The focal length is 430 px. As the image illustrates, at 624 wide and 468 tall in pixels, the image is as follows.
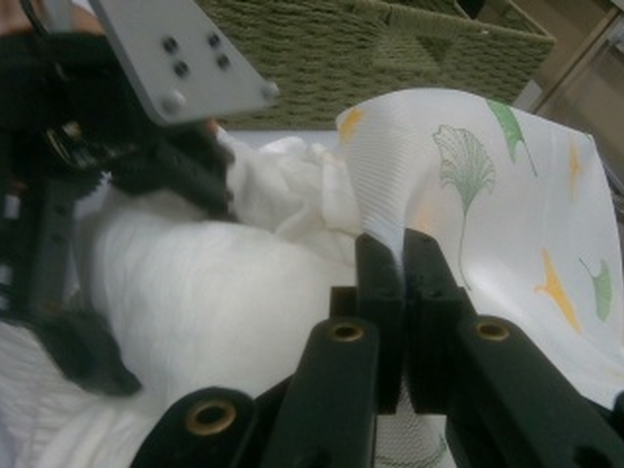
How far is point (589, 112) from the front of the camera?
134.4cm

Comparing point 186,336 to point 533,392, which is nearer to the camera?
point 533,392

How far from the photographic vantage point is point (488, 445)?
0.192 ft

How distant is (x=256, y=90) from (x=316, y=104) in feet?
0.725

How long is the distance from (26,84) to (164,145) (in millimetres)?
46

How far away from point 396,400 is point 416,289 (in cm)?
2.1

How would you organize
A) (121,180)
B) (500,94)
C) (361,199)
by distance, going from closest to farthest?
(361,199), (121,180), (500,94)

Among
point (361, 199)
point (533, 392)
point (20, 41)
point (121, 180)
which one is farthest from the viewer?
point (121, 180)

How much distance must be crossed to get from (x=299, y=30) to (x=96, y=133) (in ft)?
0.686

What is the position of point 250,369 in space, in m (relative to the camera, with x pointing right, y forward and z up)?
(-0.017, 0.120, -0.038)

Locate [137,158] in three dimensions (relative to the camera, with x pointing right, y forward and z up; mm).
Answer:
(-66, 167, 29)

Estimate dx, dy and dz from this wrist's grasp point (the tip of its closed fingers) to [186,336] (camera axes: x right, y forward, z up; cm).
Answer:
(-5.8, 2.3, -2.5)

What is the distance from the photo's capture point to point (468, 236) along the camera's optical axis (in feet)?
0.517

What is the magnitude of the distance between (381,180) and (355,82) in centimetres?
27.3

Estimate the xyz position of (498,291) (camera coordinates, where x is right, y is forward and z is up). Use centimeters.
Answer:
(7.3, 16.0, -2.3)

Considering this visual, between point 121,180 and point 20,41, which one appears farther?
point 121,180

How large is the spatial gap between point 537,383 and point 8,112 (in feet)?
0.532

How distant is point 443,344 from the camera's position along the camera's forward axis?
0.076 metres

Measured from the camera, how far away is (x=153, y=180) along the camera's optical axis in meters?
0.177

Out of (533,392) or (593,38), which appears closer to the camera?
(533,392)

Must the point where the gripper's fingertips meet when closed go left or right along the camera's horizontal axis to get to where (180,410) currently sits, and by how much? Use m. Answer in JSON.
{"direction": "left", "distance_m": 0.037}

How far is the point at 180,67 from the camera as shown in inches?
5.24

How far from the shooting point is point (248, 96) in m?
0.157

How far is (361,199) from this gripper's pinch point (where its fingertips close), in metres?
0.023

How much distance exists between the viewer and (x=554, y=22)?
1.369 m

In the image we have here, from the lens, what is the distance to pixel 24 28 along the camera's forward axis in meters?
0.158

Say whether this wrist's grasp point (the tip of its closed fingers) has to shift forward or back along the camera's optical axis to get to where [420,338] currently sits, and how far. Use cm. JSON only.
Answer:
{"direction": "back", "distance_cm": 3.4}
